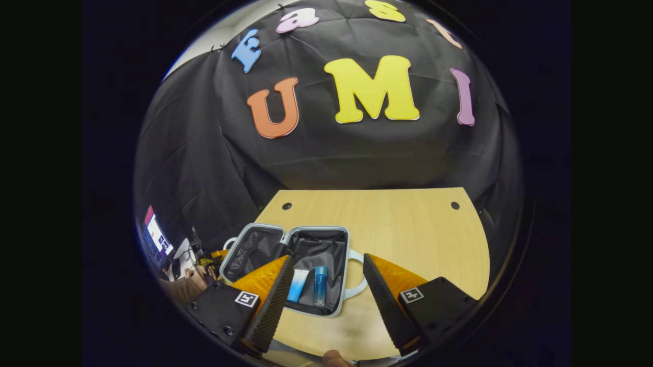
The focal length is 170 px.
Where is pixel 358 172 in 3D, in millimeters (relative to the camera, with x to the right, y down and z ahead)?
(151, -80, 783)

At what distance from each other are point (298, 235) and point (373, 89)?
0.701 meters

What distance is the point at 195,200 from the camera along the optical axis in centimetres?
80.4

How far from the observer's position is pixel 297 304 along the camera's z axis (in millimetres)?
341

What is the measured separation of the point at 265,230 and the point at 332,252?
12.67 inches

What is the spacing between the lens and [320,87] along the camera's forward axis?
23.29 inches

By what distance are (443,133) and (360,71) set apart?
0.453 metres

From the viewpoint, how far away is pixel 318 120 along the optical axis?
69.2 centimetres

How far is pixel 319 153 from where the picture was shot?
793 millimetres

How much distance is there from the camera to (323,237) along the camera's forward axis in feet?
1.741

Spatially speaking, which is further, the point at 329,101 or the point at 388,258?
the point at 329,101

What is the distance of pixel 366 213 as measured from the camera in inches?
25.55

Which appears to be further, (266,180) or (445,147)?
(266,180)

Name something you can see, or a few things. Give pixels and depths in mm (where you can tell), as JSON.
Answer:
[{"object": "wooden table", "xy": [407, 229], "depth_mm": 527}, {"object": "pale blue suitcase", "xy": [316, 245], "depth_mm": 531}, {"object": "lit monitor", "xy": [155, 239]}, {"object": "white-and-blue tube", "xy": [298, 285], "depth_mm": 402}, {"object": "blue bottle", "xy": [319, 285], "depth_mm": 382}]

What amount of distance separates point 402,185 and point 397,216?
22.9 centimetres

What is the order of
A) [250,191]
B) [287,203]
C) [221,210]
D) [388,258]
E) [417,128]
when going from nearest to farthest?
[388,258]
[417,128]
[287,203]
[221,210]
[250,191]

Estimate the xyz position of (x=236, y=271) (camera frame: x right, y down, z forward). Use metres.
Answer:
(-0.357, 0.377, 0.478)

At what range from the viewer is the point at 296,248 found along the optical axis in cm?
52.8
